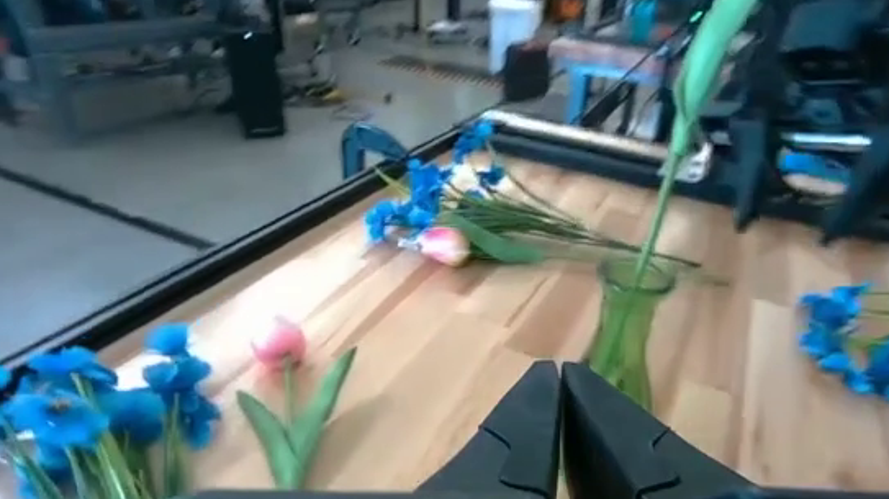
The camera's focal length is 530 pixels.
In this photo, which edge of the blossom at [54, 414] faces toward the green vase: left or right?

Right

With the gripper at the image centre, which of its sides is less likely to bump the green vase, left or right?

Left

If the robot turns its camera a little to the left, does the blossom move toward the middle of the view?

Yes

